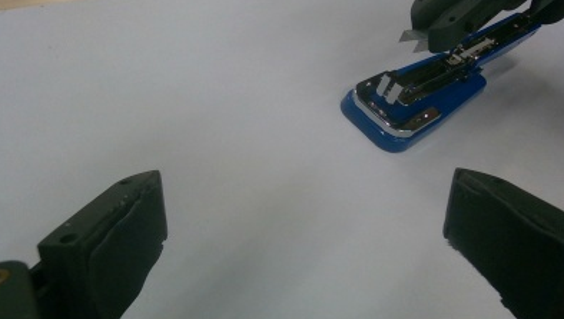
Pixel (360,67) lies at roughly 27 cm from the camera.
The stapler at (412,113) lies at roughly 21 cm from the camera.
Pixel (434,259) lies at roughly 17 cm from the camera.
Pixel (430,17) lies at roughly 18 cm from the camera.
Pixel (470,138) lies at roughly 24 cm from the camera.
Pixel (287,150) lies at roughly 20 cm from the camera.
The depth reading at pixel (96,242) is 6 cm.
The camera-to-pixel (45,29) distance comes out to 23 cm.
